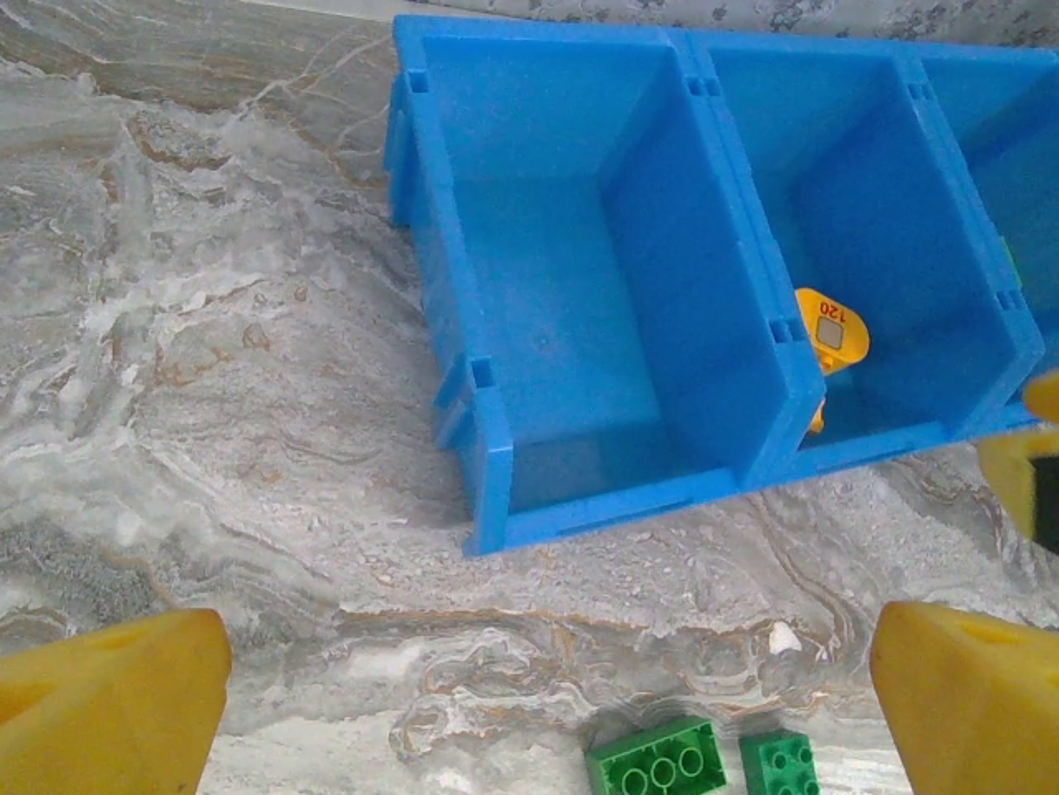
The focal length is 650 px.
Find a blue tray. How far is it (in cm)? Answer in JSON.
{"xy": [619, 197], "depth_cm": 41.1}
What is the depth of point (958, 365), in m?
0.37
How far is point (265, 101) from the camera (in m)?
0.38
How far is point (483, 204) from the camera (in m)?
0.40
